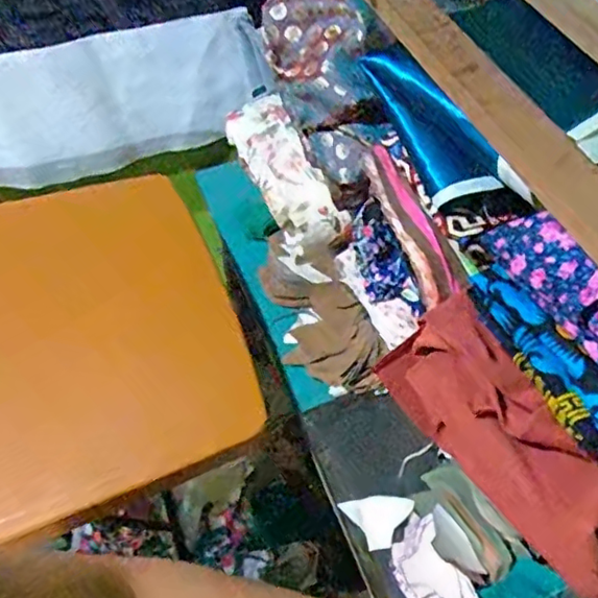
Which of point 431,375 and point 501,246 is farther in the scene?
point 431,375

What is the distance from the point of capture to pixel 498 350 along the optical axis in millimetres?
441

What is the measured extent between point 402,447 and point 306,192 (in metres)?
0.343

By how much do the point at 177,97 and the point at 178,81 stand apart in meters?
0.029

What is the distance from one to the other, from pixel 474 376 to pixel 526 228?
11.5 centimetres

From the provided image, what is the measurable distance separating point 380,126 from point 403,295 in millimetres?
162

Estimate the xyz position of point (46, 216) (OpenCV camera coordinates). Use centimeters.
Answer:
(-37.2, -12.3, 95.8)

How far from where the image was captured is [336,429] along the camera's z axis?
797 millimetres

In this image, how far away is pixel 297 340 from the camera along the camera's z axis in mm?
898

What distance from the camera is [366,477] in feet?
2.463

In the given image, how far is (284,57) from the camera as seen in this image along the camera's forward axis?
0.622 meters

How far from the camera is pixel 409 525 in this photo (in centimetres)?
70.8

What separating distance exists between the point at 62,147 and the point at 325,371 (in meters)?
0.603

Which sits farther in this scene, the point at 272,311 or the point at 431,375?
the point at 272,311

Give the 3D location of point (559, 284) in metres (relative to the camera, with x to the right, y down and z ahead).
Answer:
(0.170, -0.009, 0.388)

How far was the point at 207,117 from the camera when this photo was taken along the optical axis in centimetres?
109.6

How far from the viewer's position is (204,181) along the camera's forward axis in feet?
3.696

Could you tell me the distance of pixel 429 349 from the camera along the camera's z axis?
1.557ft

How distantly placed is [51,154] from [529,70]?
0.818 meters

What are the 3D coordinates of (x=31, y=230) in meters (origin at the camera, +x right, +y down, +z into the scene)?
(-0.412, -0.107, 1.006)

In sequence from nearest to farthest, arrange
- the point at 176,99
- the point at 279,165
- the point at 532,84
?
the point at 532,84
the point at 279,165
the point at 176,99

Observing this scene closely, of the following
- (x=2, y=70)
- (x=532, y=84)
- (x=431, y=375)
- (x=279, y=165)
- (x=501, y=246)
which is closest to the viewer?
(x=501, y=246)

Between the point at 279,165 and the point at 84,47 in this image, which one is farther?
the point at 84,47
